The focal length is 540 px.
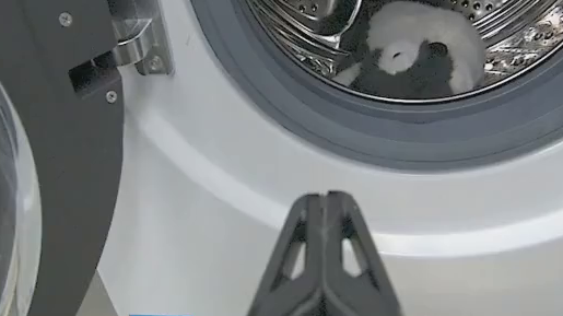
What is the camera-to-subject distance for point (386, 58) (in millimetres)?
539

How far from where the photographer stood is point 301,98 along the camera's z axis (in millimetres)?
412

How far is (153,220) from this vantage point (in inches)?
18.43

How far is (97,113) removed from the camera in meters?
0.344

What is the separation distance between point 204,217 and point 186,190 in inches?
1.20

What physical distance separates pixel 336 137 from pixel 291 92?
5.1 centimetres

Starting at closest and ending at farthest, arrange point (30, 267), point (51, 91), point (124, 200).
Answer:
point (30, 267)
point (51, 91)
point (124, 200)

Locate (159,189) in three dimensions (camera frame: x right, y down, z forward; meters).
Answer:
(-0.101, 0.026, 0.445)

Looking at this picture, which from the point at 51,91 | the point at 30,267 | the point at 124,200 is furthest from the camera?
the point at 124,200

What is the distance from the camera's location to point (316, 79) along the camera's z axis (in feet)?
1.528

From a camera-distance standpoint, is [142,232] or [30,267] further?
[142,232]

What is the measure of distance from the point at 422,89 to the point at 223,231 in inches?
9.04

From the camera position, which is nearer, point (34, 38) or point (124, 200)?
point (34, 38)

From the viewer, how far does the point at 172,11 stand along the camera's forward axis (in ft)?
1.237

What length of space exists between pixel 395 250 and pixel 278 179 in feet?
0.390

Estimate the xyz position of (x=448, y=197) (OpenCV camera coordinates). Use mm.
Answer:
(139, 33, 436)

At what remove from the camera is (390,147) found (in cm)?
42.1

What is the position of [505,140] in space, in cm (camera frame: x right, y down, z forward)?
(17.2, -1.3, 39.9)

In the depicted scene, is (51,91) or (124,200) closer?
(51,91)

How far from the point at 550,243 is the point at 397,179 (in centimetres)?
13.8

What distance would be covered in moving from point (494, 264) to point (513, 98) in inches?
5.59

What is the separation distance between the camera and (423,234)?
0.458 metres

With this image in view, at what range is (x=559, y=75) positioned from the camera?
40.4 cm
